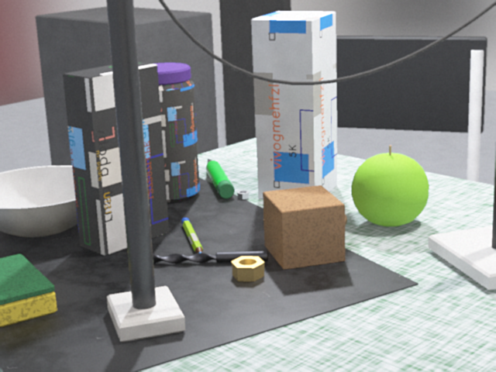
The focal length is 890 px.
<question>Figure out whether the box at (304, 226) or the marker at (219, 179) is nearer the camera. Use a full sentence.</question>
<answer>Of the two, the marker at (219, 179) and the box at (304, 226), the one nearest the camera is the box.</answer>
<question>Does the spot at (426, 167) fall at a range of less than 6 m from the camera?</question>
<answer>Yes</answer>
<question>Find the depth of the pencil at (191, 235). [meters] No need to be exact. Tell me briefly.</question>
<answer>The depth of the pencil at (191, 235) is 0.9 m.</answer>
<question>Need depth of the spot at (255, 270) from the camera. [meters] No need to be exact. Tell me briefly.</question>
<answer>The scene depth at the spot at (255, 270) is 0.8 m.</answer>
